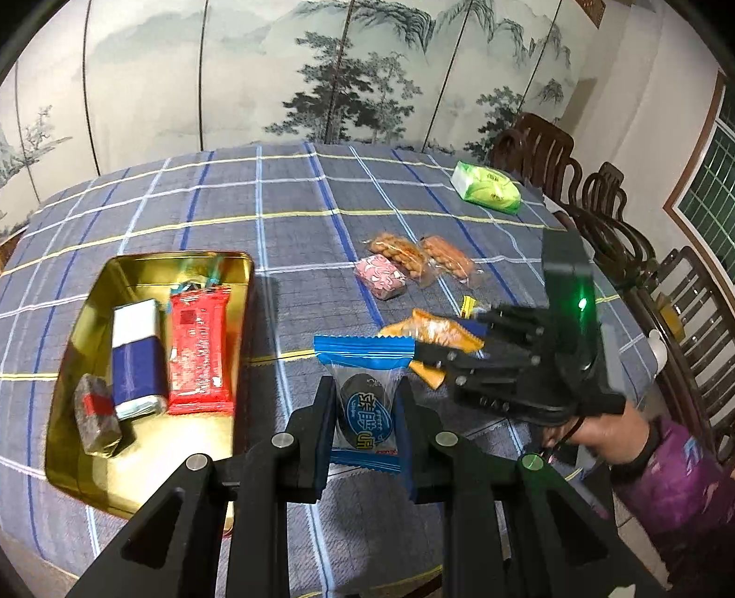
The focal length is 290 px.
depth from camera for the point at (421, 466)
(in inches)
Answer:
around 2.7in
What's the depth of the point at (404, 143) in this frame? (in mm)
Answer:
around 1182mm
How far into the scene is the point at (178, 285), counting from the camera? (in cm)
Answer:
around 24.0cm
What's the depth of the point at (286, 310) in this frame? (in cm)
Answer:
around 28.2cm
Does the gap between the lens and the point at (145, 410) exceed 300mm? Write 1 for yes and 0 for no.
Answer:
0
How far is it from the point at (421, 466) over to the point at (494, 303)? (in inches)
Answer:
around 12.9in
